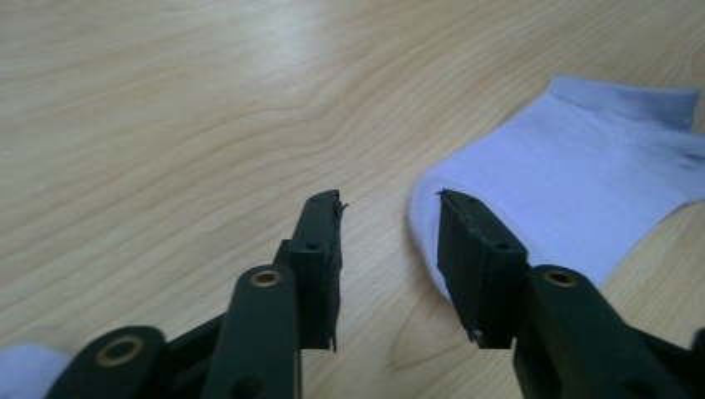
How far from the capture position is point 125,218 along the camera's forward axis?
144mm

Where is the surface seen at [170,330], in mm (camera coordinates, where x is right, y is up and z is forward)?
(-63, -45, 125)

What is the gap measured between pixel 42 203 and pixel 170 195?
4.8 centimetres

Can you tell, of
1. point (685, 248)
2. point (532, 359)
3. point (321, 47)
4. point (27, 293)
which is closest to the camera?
point (532, 359)

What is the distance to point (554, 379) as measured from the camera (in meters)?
0.062

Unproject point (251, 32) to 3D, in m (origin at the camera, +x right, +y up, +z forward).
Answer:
(-0.059, 0.098, 0.210)

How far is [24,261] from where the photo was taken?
0.131 m

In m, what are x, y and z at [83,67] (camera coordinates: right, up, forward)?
(-0.137, 0.068, 0.183)

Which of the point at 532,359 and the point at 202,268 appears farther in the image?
the point at 202,268

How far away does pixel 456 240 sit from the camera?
0.298 feet

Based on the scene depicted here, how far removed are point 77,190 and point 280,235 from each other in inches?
3.40

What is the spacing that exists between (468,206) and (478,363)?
0.070 meters

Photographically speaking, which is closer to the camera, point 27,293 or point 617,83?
point 27,293

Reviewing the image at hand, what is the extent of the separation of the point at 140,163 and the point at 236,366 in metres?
0.137

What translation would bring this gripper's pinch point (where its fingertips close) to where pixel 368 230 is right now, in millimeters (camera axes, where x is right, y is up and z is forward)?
(-3, -11, 40)

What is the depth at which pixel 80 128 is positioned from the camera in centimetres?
16.3

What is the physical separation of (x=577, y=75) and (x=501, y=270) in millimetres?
202

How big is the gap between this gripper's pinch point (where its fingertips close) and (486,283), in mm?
44

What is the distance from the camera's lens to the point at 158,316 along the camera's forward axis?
0.414 feet

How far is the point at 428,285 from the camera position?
14.2 cm

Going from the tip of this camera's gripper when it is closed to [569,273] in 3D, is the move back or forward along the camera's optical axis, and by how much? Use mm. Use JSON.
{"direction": "back", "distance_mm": 41}

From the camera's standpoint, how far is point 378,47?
8.41 inches

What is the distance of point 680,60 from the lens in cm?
23.6

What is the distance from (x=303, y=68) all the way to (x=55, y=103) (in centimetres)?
12.0

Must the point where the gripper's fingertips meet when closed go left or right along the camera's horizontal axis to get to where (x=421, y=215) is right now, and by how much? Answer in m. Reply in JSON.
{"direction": "right", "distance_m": 0.019}

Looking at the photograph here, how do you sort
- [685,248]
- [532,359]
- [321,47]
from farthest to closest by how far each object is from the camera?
[321,47], [685,248], [532,359]

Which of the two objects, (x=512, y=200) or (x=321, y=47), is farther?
(x=321, y=47)
